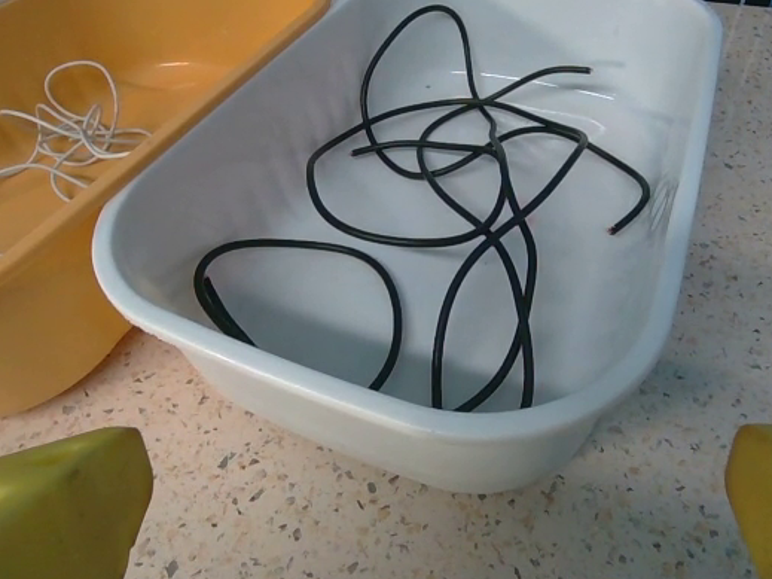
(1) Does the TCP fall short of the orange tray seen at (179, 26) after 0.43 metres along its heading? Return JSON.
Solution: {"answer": false}
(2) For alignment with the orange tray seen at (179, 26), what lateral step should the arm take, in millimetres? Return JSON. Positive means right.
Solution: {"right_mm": -145}
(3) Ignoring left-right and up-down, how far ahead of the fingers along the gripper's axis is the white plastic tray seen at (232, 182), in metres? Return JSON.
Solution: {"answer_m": 0.14}
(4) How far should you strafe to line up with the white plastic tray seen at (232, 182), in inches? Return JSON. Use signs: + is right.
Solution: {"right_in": -3}
